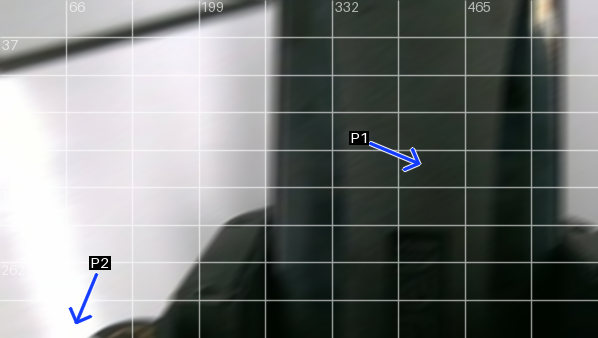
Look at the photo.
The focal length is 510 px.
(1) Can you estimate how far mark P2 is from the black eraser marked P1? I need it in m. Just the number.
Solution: 0.078
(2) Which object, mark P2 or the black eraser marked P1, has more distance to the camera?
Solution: mark P2
